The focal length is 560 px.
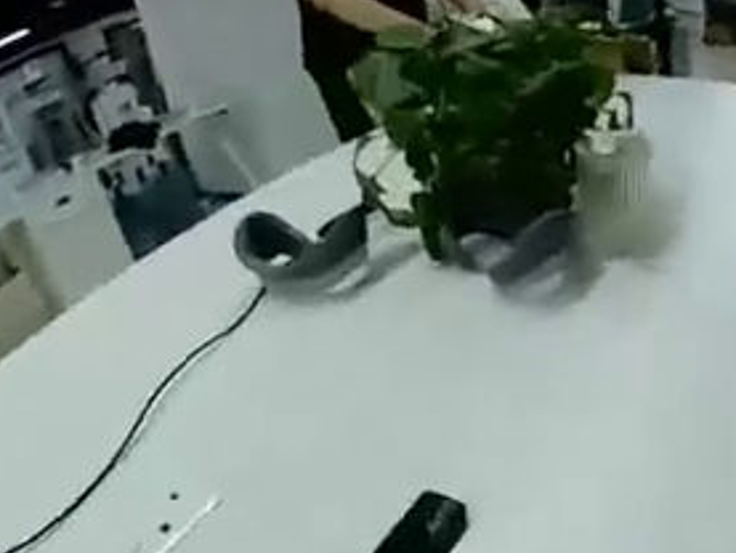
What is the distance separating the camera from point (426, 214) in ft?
2.030

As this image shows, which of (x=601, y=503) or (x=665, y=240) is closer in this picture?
(x=601, y=503)

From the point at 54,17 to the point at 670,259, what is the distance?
5554mm

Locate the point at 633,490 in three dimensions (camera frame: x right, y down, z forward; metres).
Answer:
(0.178, 0.137, 0.323)

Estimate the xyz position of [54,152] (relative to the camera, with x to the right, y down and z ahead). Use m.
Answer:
(-1.777, -0.774, 2.811)

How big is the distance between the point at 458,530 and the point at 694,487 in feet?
0.542

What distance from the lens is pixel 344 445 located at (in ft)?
1.419

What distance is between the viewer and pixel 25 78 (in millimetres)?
4312

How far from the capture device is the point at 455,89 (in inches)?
22.22

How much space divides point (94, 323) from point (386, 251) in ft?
1.495

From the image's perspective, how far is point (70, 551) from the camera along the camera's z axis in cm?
39.3

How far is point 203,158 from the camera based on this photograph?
130.95 inches

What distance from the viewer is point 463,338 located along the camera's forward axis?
0.517 m

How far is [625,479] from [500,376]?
0.490 ft

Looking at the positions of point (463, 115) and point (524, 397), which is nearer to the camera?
point (524, 397)

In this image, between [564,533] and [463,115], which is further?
[463,115]

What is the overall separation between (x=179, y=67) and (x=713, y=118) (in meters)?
3.215

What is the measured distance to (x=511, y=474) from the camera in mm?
365

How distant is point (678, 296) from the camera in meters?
0.493

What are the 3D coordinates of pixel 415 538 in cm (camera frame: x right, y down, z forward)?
(3.0, 16.5, 32.6)

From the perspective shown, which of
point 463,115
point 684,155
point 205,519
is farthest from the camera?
point 684,155

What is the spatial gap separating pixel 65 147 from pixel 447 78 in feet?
9.628

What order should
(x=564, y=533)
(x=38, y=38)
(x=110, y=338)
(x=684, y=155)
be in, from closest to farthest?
(x=564, y=533) → (x=110, y=338) → (x=684, y=155) → (x=38, y=38)
